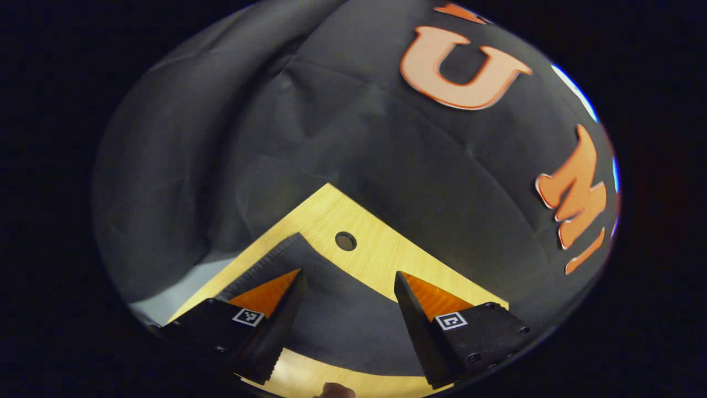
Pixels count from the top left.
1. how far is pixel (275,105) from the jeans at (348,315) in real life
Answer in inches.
approximately 24.8 inches
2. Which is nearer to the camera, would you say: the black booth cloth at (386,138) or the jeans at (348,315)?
the jeans
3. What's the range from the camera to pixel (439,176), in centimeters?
approximately 37.5 centimeters
